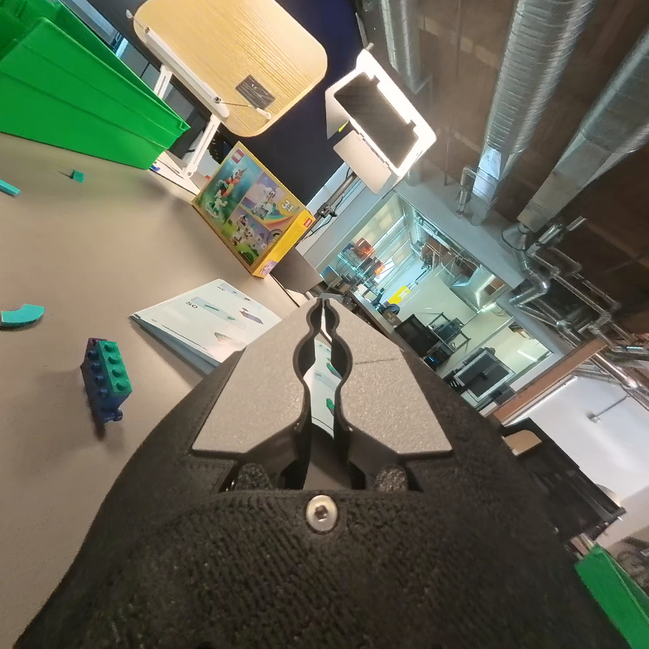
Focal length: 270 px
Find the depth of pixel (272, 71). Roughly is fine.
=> roughly 51 cm
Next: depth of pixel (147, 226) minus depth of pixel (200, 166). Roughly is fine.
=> roughly -212 cm
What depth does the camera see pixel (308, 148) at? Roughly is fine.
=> roughly 194 cm
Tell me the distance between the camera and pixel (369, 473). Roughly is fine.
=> roughly 7 cm
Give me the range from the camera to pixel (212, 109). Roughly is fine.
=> roughly 50 cm
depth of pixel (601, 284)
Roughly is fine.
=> roughly 386 cm
